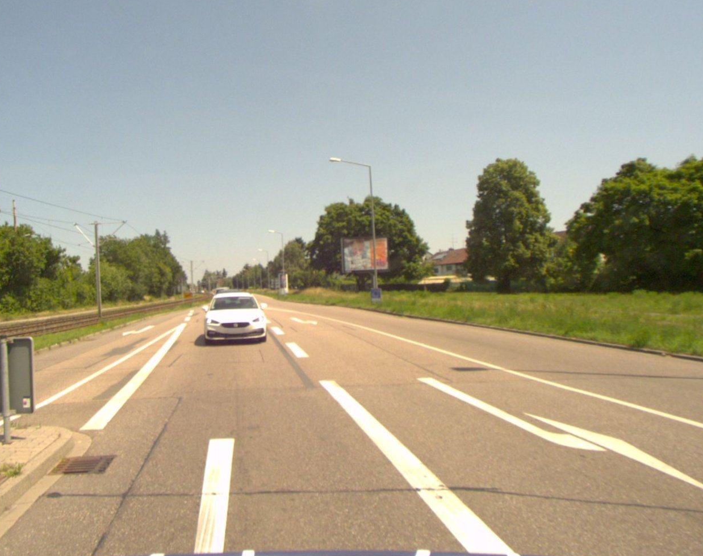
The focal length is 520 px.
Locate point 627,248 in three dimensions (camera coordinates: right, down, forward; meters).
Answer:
(19.13, -2.04, 42.44)

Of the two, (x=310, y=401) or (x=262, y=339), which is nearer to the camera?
(x=310, y=401)

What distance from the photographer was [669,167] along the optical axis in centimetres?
4615

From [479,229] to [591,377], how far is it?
52457mm

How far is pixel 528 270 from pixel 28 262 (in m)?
49.7

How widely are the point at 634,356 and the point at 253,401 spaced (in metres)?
9.08

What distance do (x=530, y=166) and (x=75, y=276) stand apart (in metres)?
52.6

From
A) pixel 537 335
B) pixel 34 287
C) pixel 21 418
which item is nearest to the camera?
pixel 21 418

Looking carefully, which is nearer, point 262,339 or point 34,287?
point 262,339

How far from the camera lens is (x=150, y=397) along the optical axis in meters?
7.74

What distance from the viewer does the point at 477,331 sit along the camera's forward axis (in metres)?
18.7

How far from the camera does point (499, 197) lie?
6021 cm

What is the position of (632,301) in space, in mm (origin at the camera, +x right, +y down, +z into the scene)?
(13561, 1269, 29374)

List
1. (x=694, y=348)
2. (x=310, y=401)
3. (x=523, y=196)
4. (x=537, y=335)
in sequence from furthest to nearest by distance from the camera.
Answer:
(x=523, y=196) → (x=537, y=335) → (x=694, y=348) → (x=310, y=401)

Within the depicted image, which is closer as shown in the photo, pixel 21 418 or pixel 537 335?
pixel 21 418

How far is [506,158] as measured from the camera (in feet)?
203

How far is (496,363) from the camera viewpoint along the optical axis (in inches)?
450

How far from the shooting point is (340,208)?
3121 inches

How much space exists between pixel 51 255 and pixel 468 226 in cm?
4530

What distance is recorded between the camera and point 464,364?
1127 centimetres

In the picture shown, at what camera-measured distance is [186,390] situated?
8.28m

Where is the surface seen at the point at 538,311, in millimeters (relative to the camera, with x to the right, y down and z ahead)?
(7160, 1396, 22845)

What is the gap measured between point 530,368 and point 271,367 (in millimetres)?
5086
